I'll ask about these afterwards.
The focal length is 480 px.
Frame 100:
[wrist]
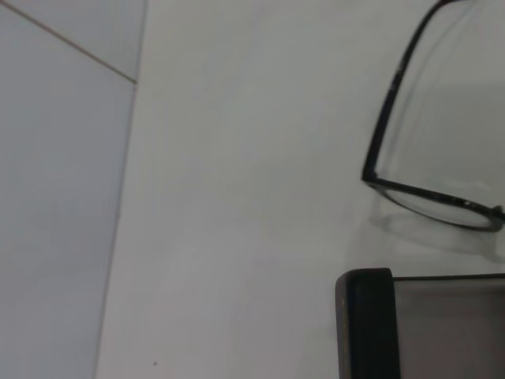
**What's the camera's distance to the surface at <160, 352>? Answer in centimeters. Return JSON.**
{"value_cm": 36.2}

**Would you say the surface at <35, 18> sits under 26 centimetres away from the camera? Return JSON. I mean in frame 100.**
{"value": false}

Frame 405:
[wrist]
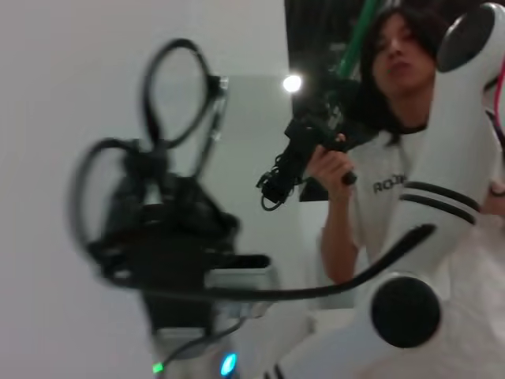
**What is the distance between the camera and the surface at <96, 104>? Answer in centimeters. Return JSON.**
{"value_cm": 88.5}

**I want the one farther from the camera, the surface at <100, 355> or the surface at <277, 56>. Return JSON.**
{"value": "surface at <277, 56>"}

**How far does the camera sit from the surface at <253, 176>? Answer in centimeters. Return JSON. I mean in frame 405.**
{"value_cm": 188.1}

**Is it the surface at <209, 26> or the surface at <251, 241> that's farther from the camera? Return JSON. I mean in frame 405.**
{"value": "surface at <209, 26>"}

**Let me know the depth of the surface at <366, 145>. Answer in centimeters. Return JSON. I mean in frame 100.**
{"value_cm": 31.1}

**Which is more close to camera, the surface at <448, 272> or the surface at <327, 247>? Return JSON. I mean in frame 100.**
{"value": "surface at <448, 272>"}

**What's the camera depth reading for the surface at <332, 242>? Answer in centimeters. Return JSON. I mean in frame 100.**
{"value_cm": 30.4}

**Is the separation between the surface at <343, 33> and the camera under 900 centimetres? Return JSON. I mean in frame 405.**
{"value": true}

